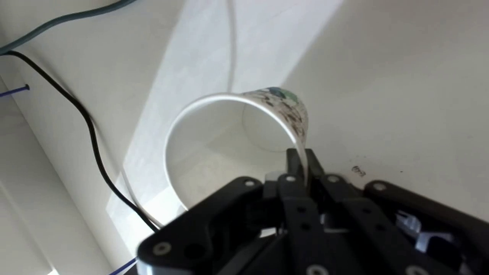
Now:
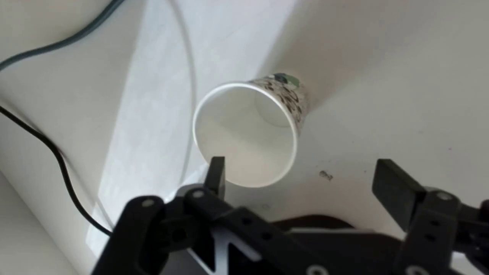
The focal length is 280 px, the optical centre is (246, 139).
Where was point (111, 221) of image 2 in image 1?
[133, 192]
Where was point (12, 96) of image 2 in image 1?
[51, 58]
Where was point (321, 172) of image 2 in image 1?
[354, 168]
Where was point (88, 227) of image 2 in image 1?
[110, 195]
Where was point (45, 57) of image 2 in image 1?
[87, 22]
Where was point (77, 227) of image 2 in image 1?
[100, 193]
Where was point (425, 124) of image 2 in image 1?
[479, 128]
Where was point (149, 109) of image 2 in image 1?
[184, 84]
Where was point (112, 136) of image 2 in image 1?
[143, 107]
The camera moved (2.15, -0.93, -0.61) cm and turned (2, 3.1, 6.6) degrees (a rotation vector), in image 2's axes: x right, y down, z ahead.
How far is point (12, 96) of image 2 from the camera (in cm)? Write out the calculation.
Match in image 1: (51, 58)
Lens distortion: small
Corrected for the turn = (51, 58) rotated by (-2, -3.1, -6.6) degrees = (21, 90)
Parallax in x = 21 − 12 = 9 px, too small to triangulate
Depth ≈ 52.5 cm
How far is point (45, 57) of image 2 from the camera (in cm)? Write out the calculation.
Match in image 1: (87, 22)
Lens distortion: small
Corrected for the turn = (87, 22) rotated by (-2, -3.1, -6.6) degrees = (56, 50)
Parallax in x = 56 − 45 = 11 px
Pixels from centre = 56 − 246 = -190 px
Depth = (focal length × move right − pixels from centre × move ahead) / parallax = (280 × 2.15 − (-190) × (-0.61)) / 11 = (602 − 115.9) / 11 = 486.1 / 11 = 44.2 cm
